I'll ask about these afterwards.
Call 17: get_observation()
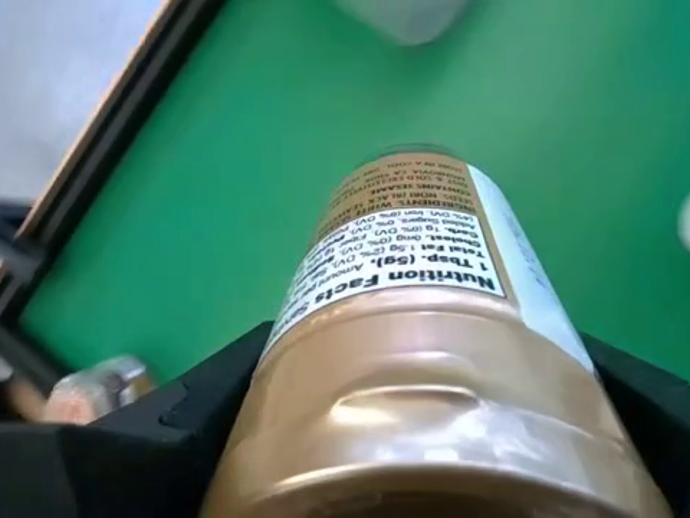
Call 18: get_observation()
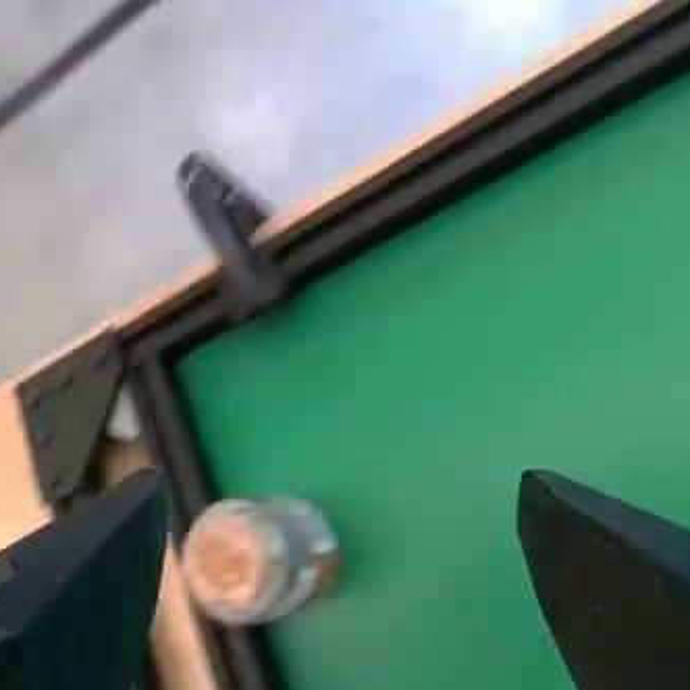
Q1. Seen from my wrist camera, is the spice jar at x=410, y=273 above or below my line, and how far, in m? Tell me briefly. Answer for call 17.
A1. Around 0.03 m up, I think.

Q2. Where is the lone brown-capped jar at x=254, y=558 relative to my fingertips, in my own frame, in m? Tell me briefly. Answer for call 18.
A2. Travel 0.01 m to the left, 0.07 m down and 0.08 m forward.

